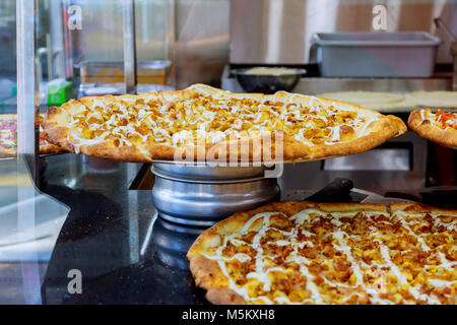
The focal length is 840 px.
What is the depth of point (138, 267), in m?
0.984
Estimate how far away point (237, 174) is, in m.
1.086
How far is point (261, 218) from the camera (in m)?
1.069
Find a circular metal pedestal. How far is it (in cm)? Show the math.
Position in the image: (208, 191)
Opposite edges: (152, 194), (278, 188)
Size in the image = √((278 - 152)² + (194 - 188)²) = 126 px
Real size ≈ 16.4 cm
Depth = focal length × real size / size in the image = 840 × 16.4 / 126 = 109.3 cm
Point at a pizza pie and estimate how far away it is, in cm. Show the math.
Position in the image: (214, 127)
Opposite edges: (44, 124), (403, 127)
Size in the image = √((403 - 44)² + (127 - 124)²) = 359 px
Real size ≈ 47.8 cm
Depth = focal length × real size / size in the image = 840 × 47.8 / 359 = 111.8 cm
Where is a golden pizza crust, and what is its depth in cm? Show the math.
Position in the image: (220, 148)
Opposite edges: (44, 127), (400, 133)
Size in the image = √((400 - 44)² + (133 - 127)²) = 356 px
Real size ≈ 44.0 cm
Depth = focal length × real size / size in the image = 840 × 44.0 / 356 = 103.8 cm
